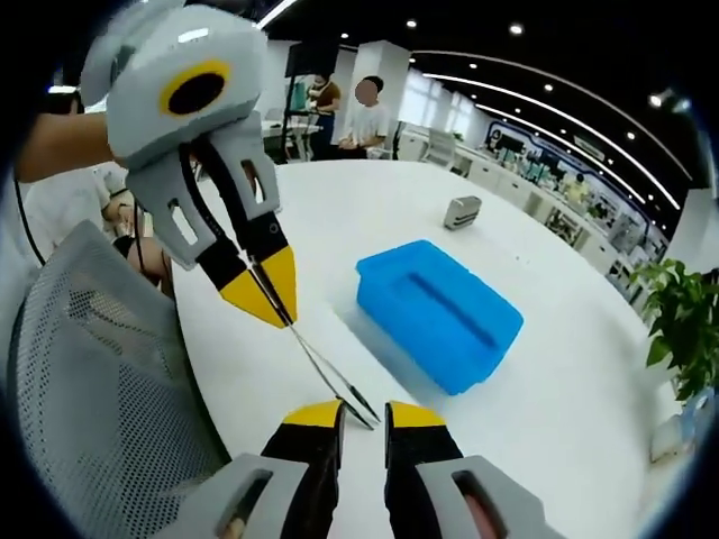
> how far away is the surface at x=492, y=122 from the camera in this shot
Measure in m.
Looks like 4.290 m.
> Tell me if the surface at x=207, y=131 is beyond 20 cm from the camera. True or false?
False.
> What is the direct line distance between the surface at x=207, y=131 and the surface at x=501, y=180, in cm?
Somewhere around 270.6 cm.
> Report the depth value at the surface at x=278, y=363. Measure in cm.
Close to 20.2 cm.
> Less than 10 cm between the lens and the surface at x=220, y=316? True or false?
False.
